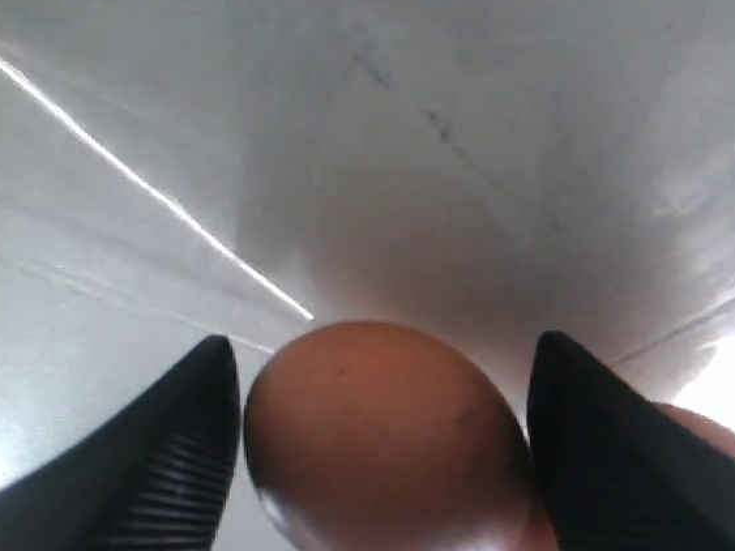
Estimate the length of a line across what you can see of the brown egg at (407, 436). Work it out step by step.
Physical span ~ 4.7 cm
Endpoints: (246, 436), (522, 436)
Apparent span = 522 - 246 = 276 px
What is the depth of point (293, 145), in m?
0.10
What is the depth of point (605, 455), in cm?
8.6
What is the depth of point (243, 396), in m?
0.16
